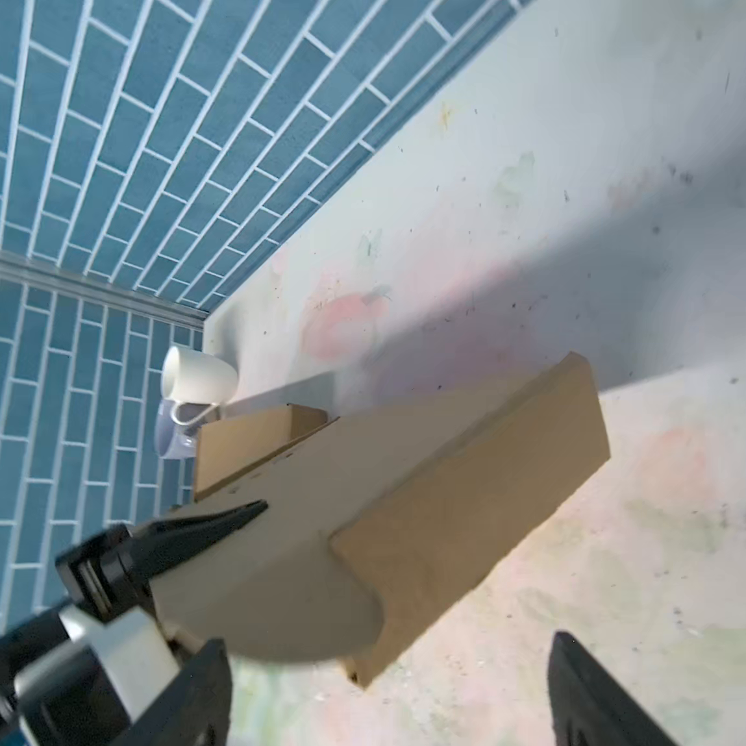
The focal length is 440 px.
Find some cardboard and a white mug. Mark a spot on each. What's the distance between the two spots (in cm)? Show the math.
Cardboard: at (236, 442), depth ≈ 60.8 cm
White mug: at (197, 377), depth ≈ 70.0 cm
Difference across the image ≈ 12.9 cm
Depth difference = 70.0 - 60.8 = 9.2 cm
Straight-line distance = √(difference across the image² + depth difference²) = √(12.9² + 9.2²) = 15.8 cm
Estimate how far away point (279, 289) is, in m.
0.688
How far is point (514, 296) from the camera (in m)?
0.368
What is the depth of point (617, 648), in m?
0.275
